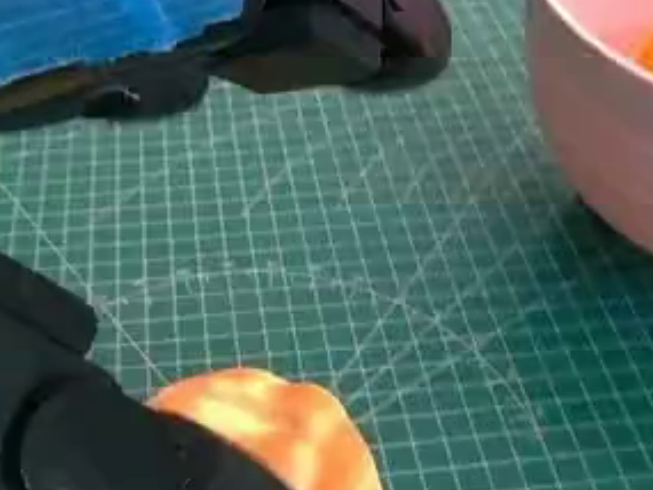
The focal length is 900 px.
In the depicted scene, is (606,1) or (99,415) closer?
(99,415)

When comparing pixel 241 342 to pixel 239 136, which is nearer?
pixel 241 342

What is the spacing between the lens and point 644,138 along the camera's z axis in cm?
23.9

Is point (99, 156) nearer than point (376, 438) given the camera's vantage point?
No

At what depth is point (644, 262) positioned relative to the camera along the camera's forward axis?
33.0 centimetres

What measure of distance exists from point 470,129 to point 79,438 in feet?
1.015

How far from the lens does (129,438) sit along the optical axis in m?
0.097

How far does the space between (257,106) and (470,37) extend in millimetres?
116

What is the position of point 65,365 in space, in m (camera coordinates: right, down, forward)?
(-0.027, 0.013, 0.092)

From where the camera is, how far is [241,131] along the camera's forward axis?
370 millimetres

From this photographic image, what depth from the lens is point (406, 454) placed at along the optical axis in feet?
0.867

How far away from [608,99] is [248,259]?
134mm

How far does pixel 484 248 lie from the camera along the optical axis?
0.331 m

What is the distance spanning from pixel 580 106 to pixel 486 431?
9.8 centimetres

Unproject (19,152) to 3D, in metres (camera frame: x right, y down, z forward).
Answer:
(-0.123, -0.037, 0.353)

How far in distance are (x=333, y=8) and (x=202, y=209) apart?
0.702ft

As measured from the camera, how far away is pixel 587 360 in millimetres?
295

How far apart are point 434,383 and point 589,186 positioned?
76 mm

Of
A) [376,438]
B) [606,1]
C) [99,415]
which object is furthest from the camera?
[606,1]

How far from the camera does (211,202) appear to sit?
1.111 ft

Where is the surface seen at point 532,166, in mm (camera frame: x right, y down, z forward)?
(82, -31, 367)

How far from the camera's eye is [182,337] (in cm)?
29.0

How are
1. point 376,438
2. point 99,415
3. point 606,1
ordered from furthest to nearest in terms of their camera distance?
point 606,1 → point 376,438 → point 99,415
